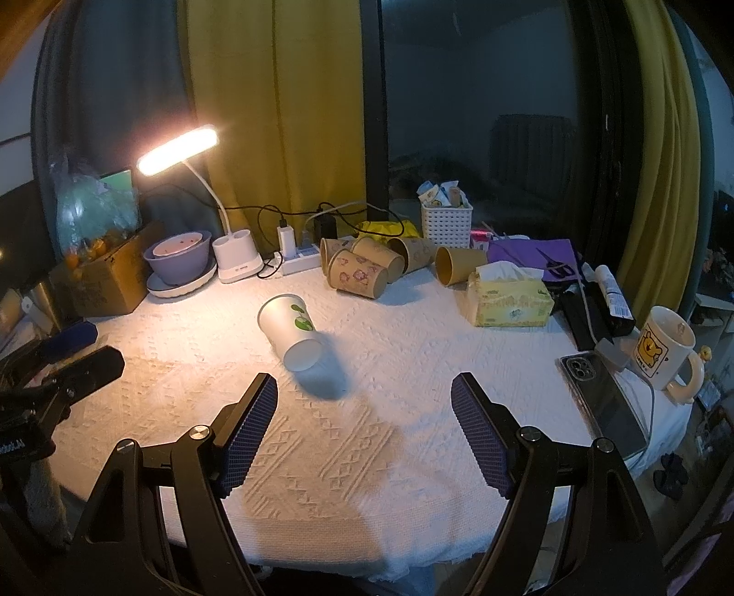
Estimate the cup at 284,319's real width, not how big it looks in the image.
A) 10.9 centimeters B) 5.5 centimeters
B

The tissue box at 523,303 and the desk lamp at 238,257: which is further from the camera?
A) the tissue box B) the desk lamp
B

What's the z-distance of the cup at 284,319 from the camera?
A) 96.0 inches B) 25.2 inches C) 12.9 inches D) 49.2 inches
C

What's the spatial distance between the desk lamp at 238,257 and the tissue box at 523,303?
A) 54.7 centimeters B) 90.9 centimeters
A

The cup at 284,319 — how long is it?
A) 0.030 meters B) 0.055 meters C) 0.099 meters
C

